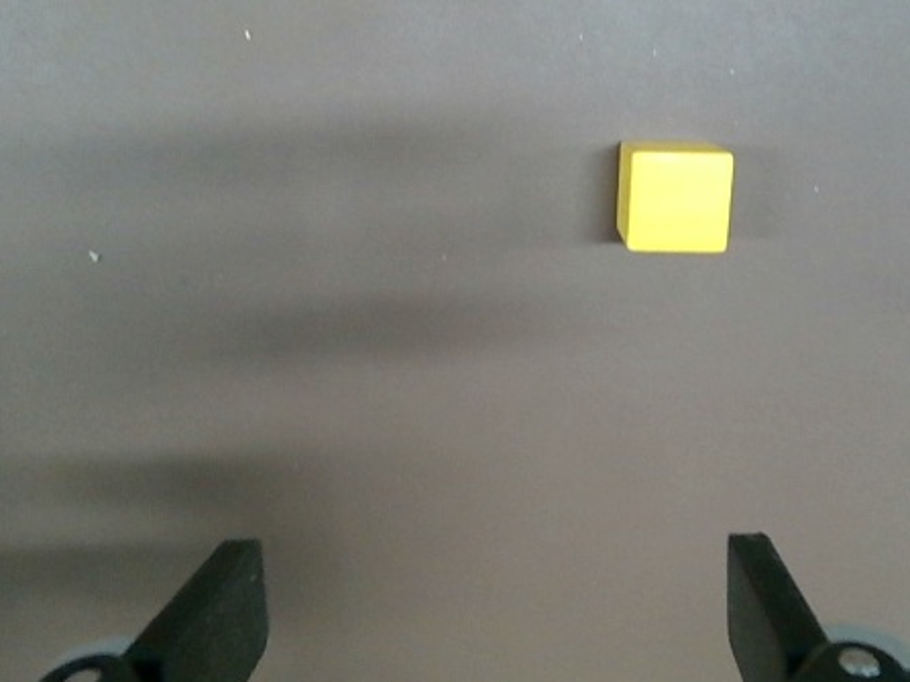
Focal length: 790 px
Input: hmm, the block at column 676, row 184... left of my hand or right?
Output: right
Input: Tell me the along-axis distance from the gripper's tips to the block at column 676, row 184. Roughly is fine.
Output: 23 cm
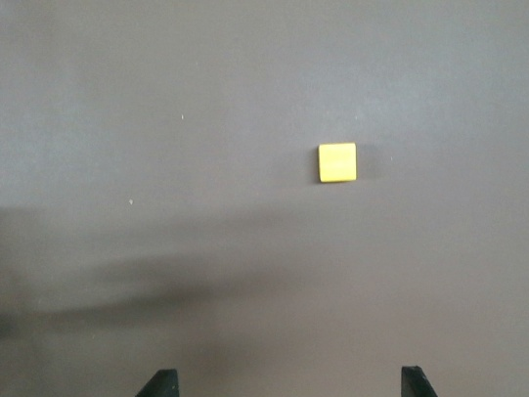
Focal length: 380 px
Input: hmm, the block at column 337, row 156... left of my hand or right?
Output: right
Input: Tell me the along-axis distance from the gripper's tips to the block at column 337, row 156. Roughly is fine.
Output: 37 cm
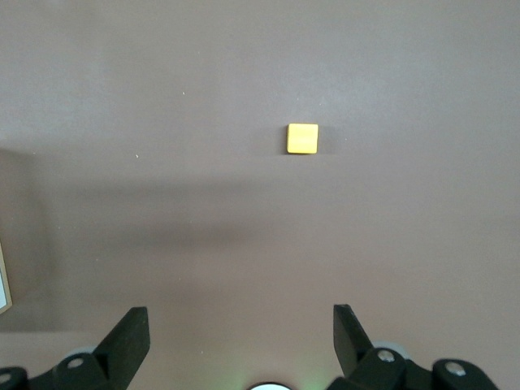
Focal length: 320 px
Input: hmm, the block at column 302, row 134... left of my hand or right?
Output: right
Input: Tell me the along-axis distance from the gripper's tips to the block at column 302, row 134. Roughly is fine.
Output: 39 cm
